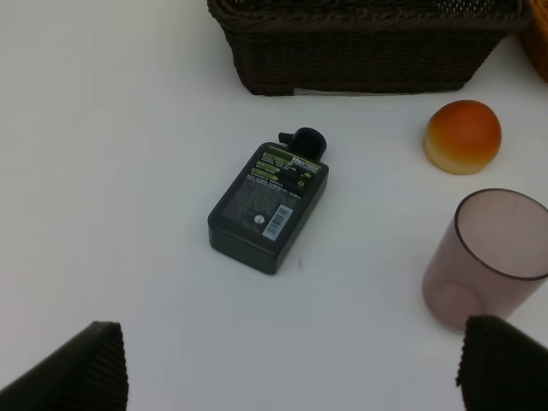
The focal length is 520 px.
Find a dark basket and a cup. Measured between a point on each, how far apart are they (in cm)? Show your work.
Dark basket: at (364, 46), depth ≈ 47.6 cm
Cup: at (507, 223), depth ≈ 35.8 cm
Difference across the image ≈ 17.6 cm
Depth difference = 47.6 - 35.8 = 11.8 cm
Straight-line distance = √(difference across the image² + depth difference²) = √(17.6² + 11.8²) = 21.2 cm
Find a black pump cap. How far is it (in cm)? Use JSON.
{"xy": [306, 141], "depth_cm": 46.0}
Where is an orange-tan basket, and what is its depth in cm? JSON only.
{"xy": [533, 38], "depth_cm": 56.9}
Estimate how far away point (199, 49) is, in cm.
56.5
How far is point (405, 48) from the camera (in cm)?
48.2
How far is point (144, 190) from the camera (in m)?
0.45
